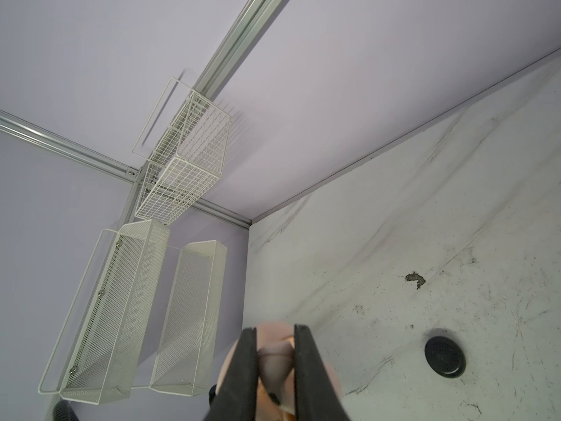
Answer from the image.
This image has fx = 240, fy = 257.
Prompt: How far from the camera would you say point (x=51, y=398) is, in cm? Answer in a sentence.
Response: In this image, the depth of point (x=51, y=398) is roughly 45.8 centimeters.

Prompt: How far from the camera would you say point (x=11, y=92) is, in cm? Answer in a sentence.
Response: In this image, the depth of point (x=11, y=92) is roughly 47.3 centimeters.

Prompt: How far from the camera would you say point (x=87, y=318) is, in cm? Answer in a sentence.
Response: In this image, the depth of point (x=87, y=318) is roughly 51.7 centimeters.

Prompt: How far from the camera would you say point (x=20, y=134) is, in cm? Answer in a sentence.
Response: In this image, the depth of point (x=20, y=134) is roughly 53.8 centimeters.

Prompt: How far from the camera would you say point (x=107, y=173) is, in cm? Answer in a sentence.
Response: In this image, the depth of point (x=107, y=173) is roughly 65.2 centimeters.

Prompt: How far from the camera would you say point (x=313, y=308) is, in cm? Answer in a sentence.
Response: In this image, the depth of point (x=313, y=308) is roughly 56.7 centimeters.

